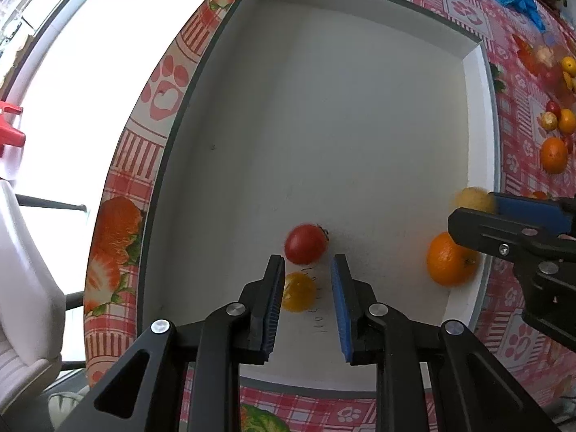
Would it be wrong to deny that the red tomato at <304, 245> is to the left of the small yellow fruit at <473, 197>, from the camera's perspective? yes
If the small yellow fruit at <473, 197> were knocked straight sideways toward the farther of the photo's left and right edges, which edge would it head for, left or right? left
Would the claim 'the small orange fruit at <451, 263> sits to the left of the red tomato at <304, 245> from the camera's view' be a mistake? yes
